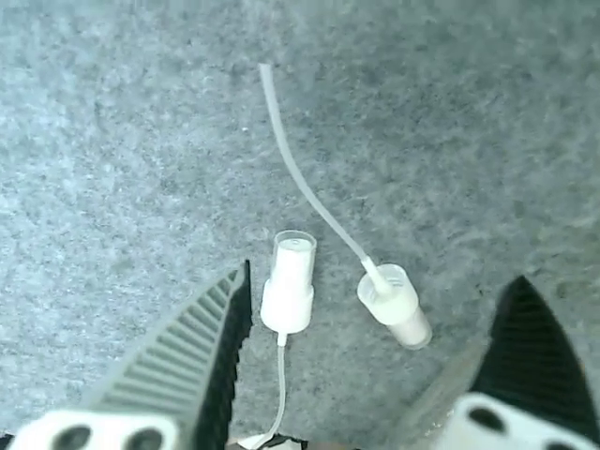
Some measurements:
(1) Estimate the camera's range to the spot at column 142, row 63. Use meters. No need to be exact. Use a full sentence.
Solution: The camera sees the spot at column 142, row 63 at a depth of 0.15 m.
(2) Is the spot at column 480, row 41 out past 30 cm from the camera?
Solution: No.
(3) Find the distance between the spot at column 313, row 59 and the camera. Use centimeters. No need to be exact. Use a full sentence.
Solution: In camera coordinates, the spot at column 313, row 59 has a depth of 15 cm.
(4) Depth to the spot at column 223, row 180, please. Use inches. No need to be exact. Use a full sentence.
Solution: Along the camera's viewing axis, the spot at column 223, row 180 is 7 in out.
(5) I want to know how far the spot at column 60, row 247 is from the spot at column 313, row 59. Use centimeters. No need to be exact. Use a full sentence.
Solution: The vector from the spot at column 60, row 247 to the spot at column 313, row 59 has a length of 13 cm.
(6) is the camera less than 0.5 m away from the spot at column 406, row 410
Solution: Yes.
